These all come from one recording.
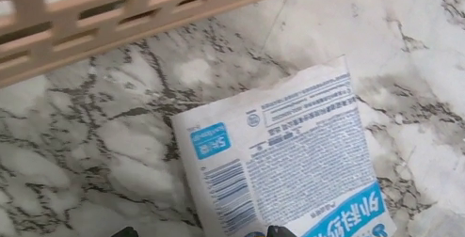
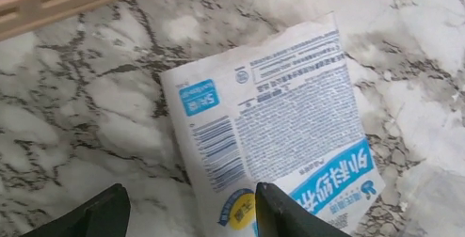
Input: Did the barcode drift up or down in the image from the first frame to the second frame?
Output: up
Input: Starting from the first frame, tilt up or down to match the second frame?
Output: down
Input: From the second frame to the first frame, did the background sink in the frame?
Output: yes
